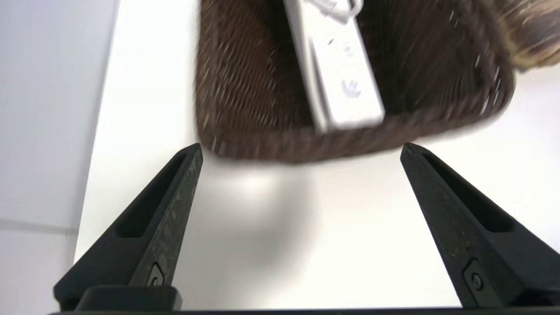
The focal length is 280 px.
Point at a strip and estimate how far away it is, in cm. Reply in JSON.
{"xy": [339, 74], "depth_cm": 23.5}
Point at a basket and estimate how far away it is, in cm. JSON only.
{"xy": [245, 88], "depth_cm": 25.9}
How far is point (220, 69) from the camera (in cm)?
21.8
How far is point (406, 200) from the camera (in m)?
0.254
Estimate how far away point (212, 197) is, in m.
0.298
